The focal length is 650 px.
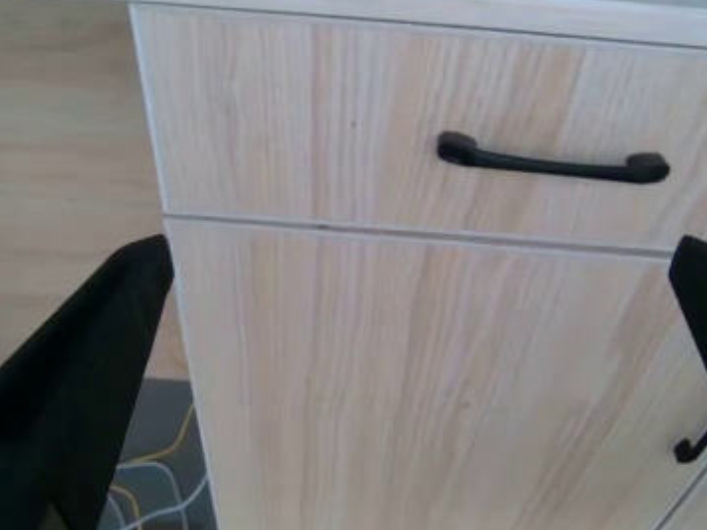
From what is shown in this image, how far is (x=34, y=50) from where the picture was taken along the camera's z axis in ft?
2.919

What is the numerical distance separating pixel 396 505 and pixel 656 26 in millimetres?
461

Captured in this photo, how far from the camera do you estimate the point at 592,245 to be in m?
0.374

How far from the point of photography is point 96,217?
3.493 ft

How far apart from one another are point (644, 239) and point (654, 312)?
0.066 meters

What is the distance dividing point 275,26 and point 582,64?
5.47 inches

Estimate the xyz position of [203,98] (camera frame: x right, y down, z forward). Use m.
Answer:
(-0.071, -0.079, 0.323)

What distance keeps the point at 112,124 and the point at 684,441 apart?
813 millimetres

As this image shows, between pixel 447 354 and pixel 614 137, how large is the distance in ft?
0.606

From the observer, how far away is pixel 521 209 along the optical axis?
0.358 meters

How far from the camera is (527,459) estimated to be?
1.771ft

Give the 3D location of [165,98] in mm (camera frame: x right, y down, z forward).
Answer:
(-89, -79, 325)

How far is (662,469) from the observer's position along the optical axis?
0.541 meters

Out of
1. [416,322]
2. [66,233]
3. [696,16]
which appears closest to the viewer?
[696,16]

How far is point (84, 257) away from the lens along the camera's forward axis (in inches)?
44.11

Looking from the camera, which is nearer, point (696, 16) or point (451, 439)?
point (696, 16)

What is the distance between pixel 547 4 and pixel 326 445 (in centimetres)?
37.5

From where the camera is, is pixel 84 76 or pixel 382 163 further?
pixel 84 76

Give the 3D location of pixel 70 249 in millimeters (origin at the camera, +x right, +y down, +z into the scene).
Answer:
(-462, -25, 1115)

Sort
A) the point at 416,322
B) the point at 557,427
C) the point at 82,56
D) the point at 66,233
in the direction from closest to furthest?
1. the point at 416,322
2. the point at 557,427
3. the point at 82,56
4. the point at 66,233

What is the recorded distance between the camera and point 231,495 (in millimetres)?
604

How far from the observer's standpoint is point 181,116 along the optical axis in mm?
331

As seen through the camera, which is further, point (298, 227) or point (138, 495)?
point (138, 495)
